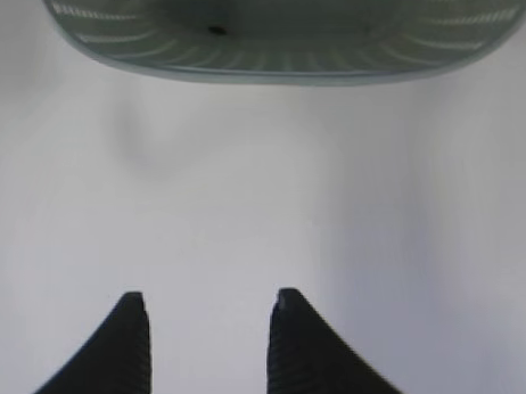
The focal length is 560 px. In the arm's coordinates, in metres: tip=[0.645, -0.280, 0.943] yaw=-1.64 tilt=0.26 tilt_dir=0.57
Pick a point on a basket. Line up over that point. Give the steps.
Basket: at (288, 47)
Where the gripper would land: (247, 177)
Gap right in the image ≈ 0.018 m
Gap up in the image ≈ 0.058 m
Image right, in the arm's axes = (cos(yaw), sin(yaw)) = (cos(-1.64), sin(-1.64)) = (-0.069, -0.998)
Image up, in the arm's axes = (-sin(yaw), cos(yaw)) = (0.998, -0.069)
Move = gap right × image right + gap up × image up = 0.018 × (-0.069, -0.998) + 0.058 × (0.998, -0.069) = (0.057, -0.022) m
New position = tip + move = (0.645, -0.280) + (0.057, -0.022) = (0.702, -0.302) m
Distance to move = √(0.057² + (-0.022)²) = 0.061 m
Lined up before the move (within 0.02 m)? 0.061 ≥ 0.02, so no
